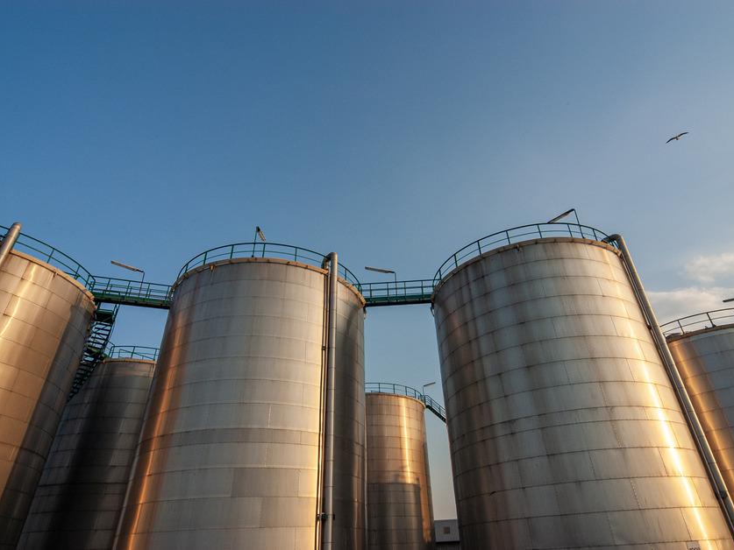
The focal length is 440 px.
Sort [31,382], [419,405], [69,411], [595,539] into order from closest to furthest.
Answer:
[595,539], [31,382], [69,411], [419,405]

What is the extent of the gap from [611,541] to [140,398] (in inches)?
1009

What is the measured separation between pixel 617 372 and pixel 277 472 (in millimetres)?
12225

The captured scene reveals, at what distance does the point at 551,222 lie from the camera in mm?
20278

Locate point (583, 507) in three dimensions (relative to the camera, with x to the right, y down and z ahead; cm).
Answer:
(659, 708, 1323)

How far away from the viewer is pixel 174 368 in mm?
17743

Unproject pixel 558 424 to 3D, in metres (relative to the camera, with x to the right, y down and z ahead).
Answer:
(6.43, 5.03, 14.66)

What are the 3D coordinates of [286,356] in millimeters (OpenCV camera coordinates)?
(-3088, 3142, 17318)

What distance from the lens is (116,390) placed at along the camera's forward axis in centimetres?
2751

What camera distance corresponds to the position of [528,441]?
14969 millimetres

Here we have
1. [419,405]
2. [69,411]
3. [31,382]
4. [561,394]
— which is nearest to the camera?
[561,394]

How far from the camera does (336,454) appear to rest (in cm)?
1673

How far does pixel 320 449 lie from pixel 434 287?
9918 millimetres

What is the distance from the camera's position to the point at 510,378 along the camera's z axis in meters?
16.3

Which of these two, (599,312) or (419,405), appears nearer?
(599,312)

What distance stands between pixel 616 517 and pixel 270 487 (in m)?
10.7

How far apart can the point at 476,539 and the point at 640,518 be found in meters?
5.61

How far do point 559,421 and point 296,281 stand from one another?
1145 centimetres

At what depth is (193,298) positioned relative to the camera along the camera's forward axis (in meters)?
19.3

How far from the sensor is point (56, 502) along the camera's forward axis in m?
24.1

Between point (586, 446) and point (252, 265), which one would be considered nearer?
point (586, 446)

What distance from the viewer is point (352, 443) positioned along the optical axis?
59.1 feet
